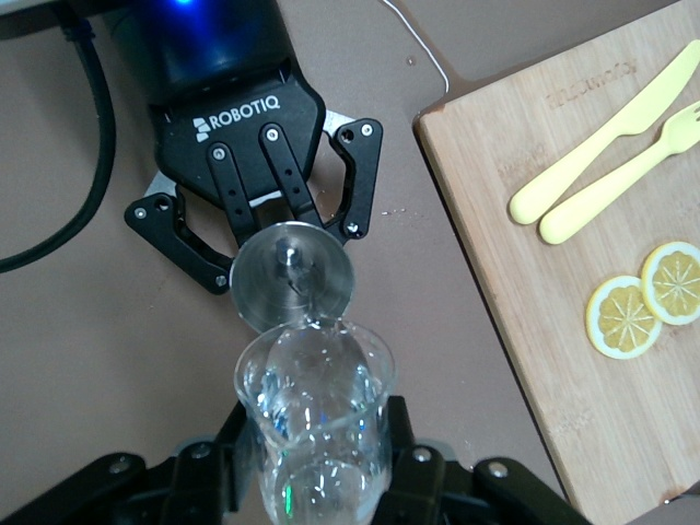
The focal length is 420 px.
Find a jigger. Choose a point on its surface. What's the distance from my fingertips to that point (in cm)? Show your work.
Where the fingertips would meet: at (324, 418), depth ~ 16.4 cm
Jigger: at (294, 282), depth ~ 16.1 cm
Forward = object depth - fingertip depth = 16.1 - 16.4 = -0.3 cm
Right of the fingertips ~ -1.1 cm
Down from the fingertips ~ -5.3 cm
Distance = sqrt(forward**2 + right**2 + down**2) = sqrt((-0.3)**2 + (-1.1)**2 + (-5.3)**2) = 5.4 cm
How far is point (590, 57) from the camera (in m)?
0.278
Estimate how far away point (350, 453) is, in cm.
13.2
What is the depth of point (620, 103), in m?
0.282
